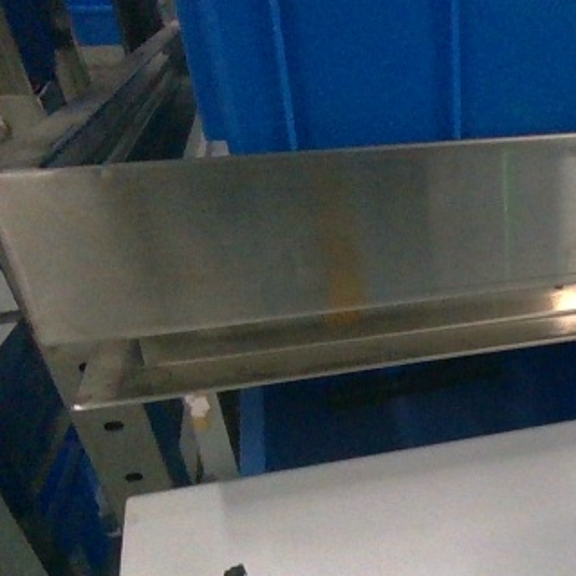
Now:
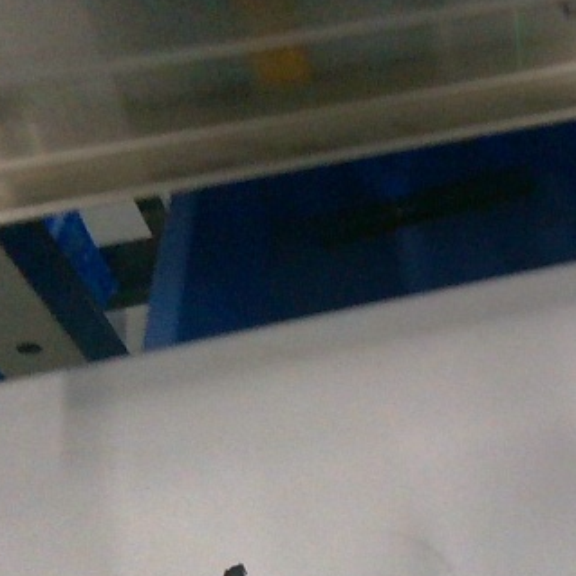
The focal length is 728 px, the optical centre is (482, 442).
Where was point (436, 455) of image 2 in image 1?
[474, 538]
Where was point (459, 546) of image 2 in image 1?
out of view
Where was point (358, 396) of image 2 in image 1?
[421, 501]
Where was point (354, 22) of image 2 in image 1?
[447, 291]
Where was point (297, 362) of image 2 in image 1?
[377, 480]
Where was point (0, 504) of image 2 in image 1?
[187, 565]
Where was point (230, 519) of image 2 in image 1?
[343, 575]
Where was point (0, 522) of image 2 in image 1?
out of view
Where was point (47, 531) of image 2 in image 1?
out of view
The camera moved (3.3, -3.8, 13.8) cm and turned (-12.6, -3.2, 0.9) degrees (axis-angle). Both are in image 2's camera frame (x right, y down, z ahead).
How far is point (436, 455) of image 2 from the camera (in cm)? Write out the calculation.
Match in image 1: (474, 538)
Lens distortion: small
Corrected for the turn = (474, 538) rotated by (12.6, 3.2, -0.9) degrees = (515, 377)
Parallax in x = 515 - 436 = 79 px
Pixels from centre = 515 - 482 = 33 px
Depth = (focal length * move right - pixels from centre * move ahead) / parallax = (728 * 3.3 - 33 * 13.8) / 79 = (2402.4 - 455.4) / 79 = 1947 / 79 = 24.6 cm
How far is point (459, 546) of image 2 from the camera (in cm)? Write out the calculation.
Match in image 1: out of view, so can't triangulate
Depth by eye ≈ 22.2 cm
